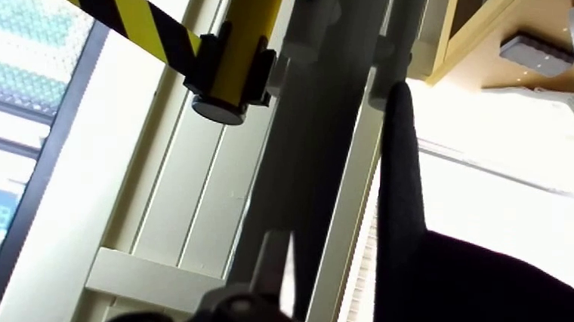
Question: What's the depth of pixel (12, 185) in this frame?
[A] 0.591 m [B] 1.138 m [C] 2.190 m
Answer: [B]

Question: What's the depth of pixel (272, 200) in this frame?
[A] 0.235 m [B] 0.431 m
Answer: [A]

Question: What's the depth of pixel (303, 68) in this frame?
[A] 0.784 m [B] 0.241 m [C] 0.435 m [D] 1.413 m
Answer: [B]

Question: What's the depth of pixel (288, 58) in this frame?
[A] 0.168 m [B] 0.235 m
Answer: [B]

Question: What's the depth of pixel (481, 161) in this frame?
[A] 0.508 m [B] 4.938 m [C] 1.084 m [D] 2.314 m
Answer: [C]

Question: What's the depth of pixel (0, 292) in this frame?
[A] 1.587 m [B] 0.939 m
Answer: [B]

